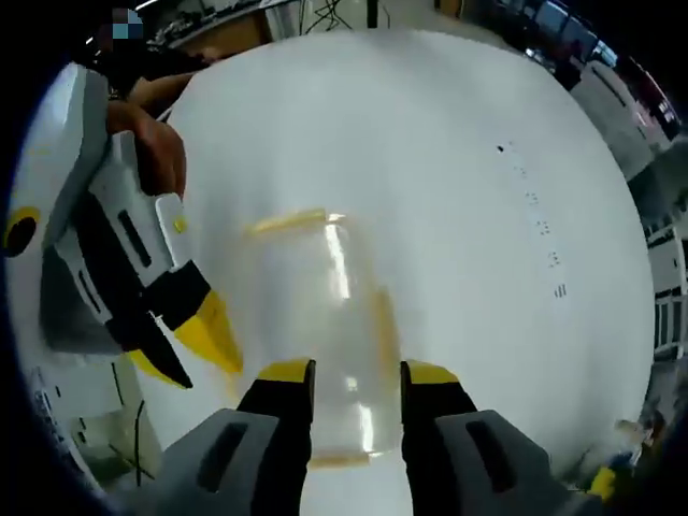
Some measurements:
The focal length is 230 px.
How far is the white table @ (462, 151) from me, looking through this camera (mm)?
Approximately 247 mm.

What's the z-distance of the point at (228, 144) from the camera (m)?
Estimated at 0.259 m.

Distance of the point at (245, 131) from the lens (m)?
It's 0.263 m away.

